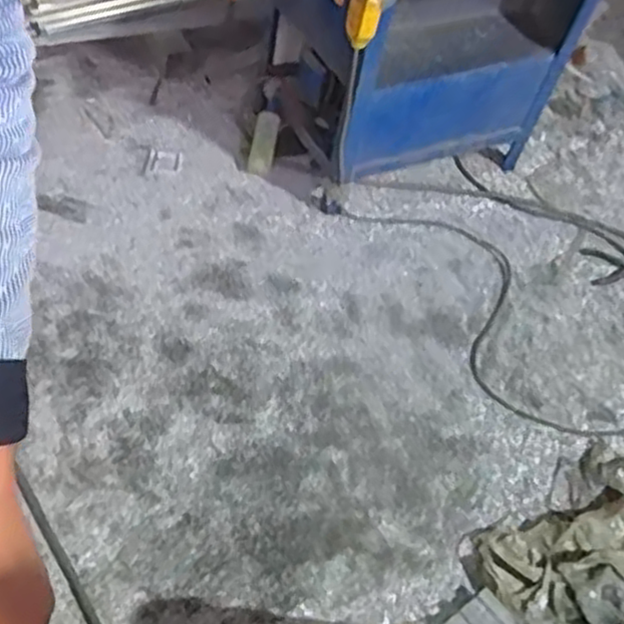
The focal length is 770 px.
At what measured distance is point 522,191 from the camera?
178.0 cm

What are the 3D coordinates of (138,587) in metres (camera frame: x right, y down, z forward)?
(-0.261, 0.412, 1.148)

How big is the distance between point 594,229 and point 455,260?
317 millimetres

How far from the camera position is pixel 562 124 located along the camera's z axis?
194.1 cm

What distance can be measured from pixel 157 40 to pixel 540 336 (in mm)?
1166

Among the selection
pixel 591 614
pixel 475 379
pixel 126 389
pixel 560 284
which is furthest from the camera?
pixel 560 284

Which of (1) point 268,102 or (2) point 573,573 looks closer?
(2) point 573,573

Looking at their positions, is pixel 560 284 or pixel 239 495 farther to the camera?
pixel 560 284

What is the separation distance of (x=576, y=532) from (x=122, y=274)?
2.970 ft

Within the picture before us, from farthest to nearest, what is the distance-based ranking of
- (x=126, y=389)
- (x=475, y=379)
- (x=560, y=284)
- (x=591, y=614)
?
(x=560, y=284) → (x=475, y=379) → (x=126, y=389) → (x=591, y=614)

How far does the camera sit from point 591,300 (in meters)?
1.634

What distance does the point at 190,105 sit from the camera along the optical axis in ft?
5.909

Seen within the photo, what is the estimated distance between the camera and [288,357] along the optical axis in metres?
1.431

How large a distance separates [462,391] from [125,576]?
0.683 m

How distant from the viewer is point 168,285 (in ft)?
4.878

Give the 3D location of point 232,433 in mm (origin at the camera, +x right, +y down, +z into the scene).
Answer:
(-140, 210, 1328)

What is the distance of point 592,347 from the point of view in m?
1.582

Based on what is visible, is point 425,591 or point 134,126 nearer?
point 425,591

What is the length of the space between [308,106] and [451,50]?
0.306m

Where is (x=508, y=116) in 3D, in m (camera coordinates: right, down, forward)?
(0.411, -0.415, 1.671)

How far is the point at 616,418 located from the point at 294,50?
94.8 centimetres

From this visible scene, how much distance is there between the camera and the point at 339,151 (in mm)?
1545

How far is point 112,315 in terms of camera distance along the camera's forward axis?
4.637 ft
